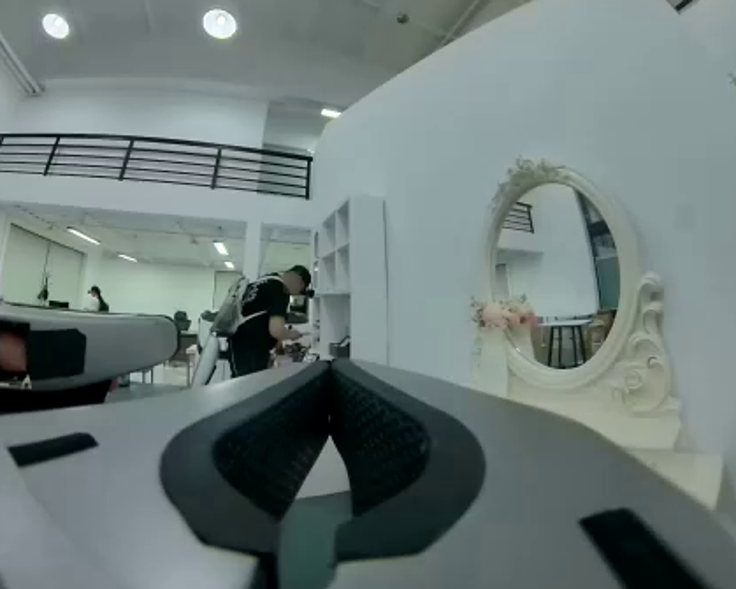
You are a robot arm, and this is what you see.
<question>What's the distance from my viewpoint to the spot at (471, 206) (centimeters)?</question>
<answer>About 102.5 centimeters.</answer>
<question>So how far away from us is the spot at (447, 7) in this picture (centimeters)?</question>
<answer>About 284.1 centimeters.</answer>
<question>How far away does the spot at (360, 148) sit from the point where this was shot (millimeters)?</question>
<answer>About 2116 millimeters.</answer>
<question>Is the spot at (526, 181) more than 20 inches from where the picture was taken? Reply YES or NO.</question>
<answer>YES.</answer>
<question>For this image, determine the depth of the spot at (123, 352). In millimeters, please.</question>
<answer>About 93 millimeters.</answer>
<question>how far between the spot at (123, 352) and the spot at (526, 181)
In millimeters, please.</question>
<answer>About 974 millimeters.</answer>
